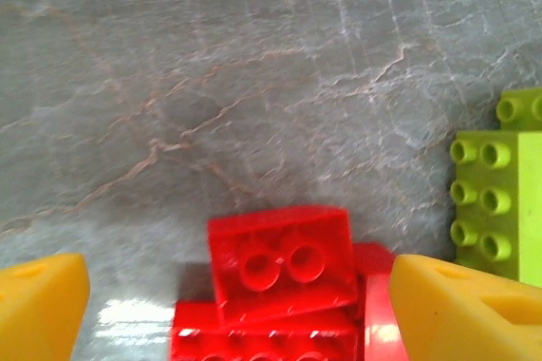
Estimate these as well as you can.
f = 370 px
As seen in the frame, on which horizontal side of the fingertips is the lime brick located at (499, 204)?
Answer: Right
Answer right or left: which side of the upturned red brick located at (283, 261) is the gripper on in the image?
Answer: Left
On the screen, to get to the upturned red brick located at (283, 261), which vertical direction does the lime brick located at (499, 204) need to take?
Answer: Down
